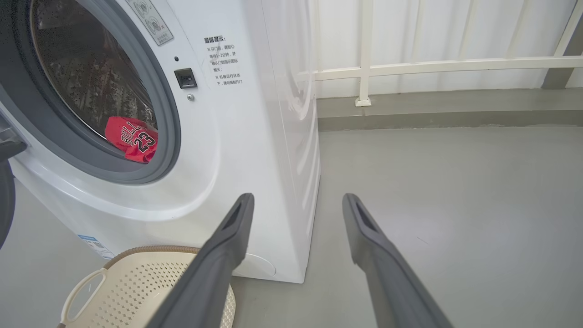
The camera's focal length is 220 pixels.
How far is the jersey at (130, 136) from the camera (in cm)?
42.9
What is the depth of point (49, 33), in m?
0.389
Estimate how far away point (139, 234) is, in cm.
47.4
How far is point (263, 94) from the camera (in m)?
0.235
